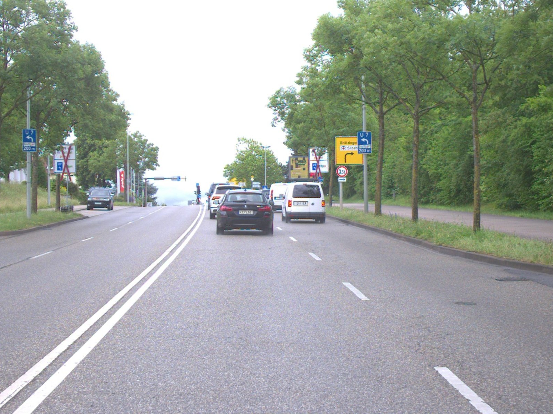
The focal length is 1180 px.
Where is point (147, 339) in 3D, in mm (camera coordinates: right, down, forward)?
(-1291, 1320, 11802)

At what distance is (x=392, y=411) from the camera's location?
8.20 metres

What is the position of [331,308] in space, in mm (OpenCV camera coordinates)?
(713, 1301, 15280)

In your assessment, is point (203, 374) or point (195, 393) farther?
point (203, 374)

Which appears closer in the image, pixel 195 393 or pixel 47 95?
pixel 195 393

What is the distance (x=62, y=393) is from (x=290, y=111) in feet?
229

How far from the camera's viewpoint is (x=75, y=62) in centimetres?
4571

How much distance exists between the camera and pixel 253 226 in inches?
1463

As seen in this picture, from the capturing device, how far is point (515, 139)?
169ft

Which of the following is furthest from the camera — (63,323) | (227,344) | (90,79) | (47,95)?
(47,95)

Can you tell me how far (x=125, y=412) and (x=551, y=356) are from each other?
4.69 m

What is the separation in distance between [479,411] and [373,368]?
2084 millimetres

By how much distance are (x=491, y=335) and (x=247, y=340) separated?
8.65 feet

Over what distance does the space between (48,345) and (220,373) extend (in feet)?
7.72

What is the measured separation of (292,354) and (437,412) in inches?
115

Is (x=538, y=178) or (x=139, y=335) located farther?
(x=538, y=178)

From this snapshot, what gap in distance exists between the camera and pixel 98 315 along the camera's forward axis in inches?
554

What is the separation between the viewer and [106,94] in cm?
4935

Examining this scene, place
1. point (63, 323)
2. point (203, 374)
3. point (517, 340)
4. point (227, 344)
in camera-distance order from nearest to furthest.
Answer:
1. point (203, 374)
2. point (227, 344)
3. point (517, 340)
4. point (63, 323)

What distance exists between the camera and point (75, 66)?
150 ft

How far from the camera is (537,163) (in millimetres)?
50390

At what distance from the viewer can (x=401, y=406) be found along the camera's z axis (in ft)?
27.5

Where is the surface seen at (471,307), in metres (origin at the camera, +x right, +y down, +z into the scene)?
(2.57, 1.31, 15.63)
